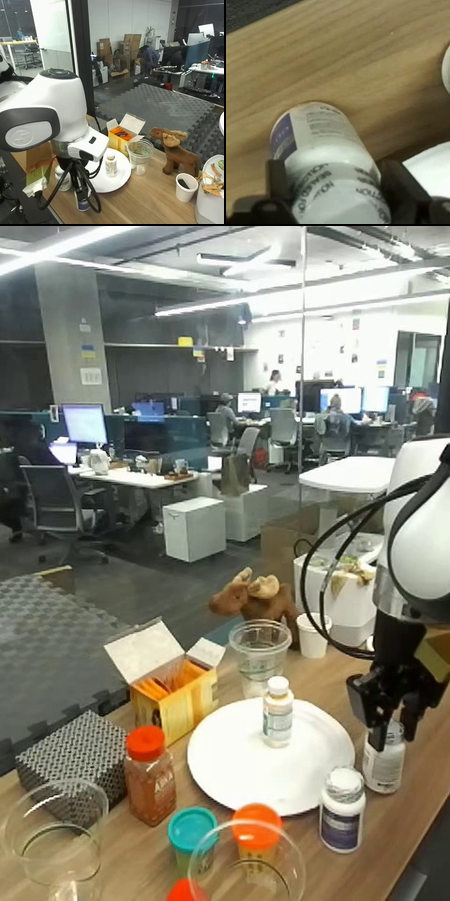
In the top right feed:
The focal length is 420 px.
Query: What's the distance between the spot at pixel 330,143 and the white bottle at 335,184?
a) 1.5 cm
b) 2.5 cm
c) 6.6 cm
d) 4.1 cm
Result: b
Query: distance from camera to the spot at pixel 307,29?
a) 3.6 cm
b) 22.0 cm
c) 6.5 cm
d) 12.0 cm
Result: b
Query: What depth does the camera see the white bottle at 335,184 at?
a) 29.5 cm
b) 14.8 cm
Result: b
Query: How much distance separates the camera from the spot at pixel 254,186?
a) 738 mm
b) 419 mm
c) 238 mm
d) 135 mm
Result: c
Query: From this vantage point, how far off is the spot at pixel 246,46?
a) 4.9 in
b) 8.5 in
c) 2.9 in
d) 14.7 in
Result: b
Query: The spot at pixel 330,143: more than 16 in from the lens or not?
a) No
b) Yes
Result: a
